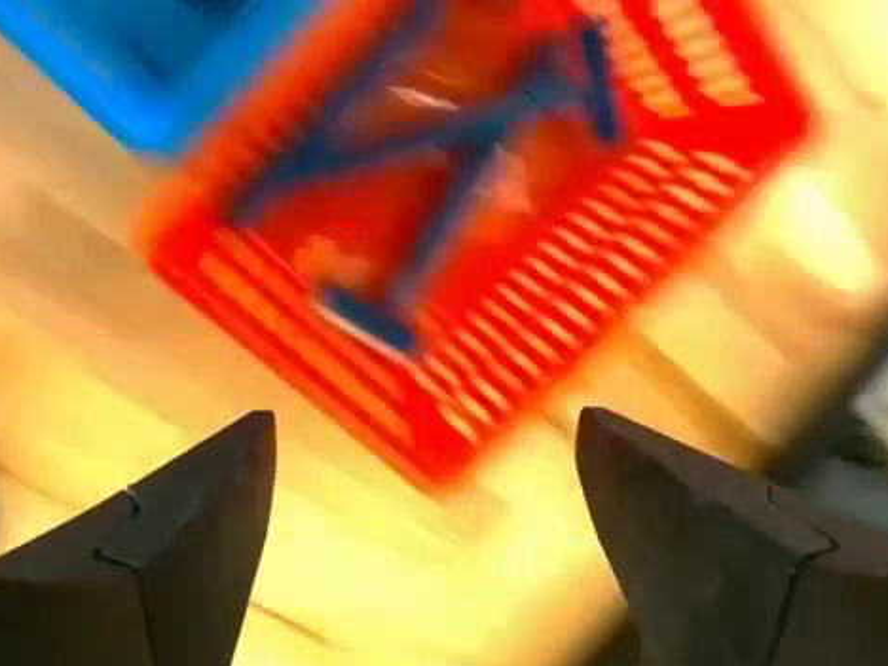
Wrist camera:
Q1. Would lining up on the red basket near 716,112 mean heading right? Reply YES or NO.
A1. YES

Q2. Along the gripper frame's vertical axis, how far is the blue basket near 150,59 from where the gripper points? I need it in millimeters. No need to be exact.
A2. 69 millimeters up

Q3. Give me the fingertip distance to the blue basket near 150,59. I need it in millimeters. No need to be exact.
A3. ~144 millimeters

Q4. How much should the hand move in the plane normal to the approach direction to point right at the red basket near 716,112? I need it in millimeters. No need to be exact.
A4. 92 millimeters right, then 55 millimeters up

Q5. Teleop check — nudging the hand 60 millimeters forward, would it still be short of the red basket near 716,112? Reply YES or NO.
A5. YES

